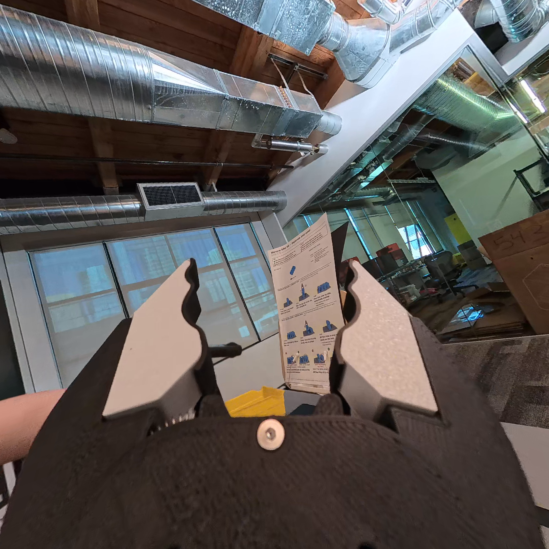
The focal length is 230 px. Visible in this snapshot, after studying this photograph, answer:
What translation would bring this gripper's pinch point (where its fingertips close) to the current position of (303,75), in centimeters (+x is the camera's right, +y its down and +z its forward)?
(33.7, -230.4, 253.4)

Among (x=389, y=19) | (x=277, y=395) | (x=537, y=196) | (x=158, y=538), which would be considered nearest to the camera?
(x=158, y=538)

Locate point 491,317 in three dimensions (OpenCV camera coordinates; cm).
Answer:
(227.0, 44.8, 241.4)

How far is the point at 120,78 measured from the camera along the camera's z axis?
139.5 cm

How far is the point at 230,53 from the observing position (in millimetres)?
2173

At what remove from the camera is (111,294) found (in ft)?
9.45

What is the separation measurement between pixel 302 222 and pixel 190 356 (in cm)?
509.5

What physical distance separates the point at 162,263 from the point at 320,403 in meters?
3.65

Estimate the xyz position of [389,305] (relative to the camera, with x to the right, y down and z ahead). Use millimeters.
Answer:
(46, 12, 92)

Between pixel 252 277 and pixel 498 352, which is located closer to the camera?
pixel 498 352

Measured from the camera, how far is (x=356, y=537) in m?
0.04

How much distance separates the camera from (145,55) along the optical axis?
4.746ft

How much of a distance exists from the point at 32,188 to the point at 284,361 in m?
3.44

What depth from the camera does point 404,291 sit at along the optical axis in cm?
474.5

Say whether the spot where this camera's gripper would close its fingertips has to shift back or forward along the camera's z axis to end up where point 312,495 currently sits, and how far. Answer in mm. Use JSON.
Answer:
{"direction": "back", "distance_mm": 111}

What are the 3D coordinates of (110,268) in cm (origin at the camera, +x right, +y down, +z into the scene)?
(-211.5, -8.3, 297.6)

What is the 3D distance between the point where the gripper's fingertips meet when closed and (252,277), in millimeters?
3813

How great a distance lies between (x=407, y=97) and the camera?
2.19 m

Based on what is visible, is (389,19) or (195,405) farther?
(389,19)

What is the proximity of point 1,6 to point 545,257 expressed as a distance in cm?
372.1

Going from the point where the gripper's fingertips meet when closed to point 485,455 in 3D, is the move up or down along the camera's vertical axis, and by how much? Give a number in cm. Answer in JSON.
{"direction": "down", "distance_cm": 5.3}

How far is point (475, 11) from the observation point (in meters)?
2.10

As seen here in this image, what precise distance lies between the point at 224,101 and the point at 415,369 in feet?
7.48

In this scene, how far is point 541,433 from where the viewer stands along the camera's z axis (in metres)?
0.38

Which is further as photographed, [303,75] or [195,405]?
[303,75]

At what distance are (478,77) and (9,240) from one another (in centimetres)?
632.5

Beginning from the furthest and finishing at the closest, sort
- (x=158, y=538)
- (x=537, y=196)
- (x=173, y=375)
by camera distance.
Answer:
1. (x=537, y=196)
2. (x=173, y=375)
3. (x=158, y=538)
